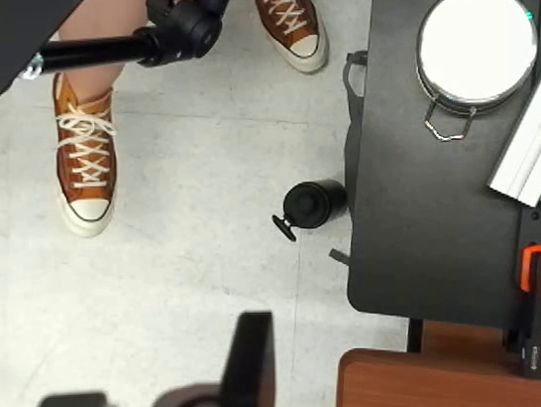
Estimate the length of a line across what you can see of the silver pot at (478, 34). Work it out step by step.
Actual span ≈ 8.5 cm
Opposite edges: (417, 62), (536, 46)
Span in the image = √((536 − 417)² + (62 − 46)²) = 120 px
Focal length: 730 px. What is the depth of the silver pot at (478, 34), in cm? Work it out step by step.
Depth = focal length × actual span ÷ span in the image = 730 × 8.5 ÷ 120 = 51.7 cm
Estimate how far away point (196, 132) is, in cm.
150.0
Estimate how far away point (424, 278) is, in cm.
64.4
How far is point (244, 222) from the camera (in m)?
1.50
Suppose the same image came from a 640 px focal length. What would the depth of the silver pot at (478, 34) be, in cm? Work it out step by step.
Depth = focal length × actual span ÷ span in the image = 640 × 8.5 ÷ 120 = 45.3 cm
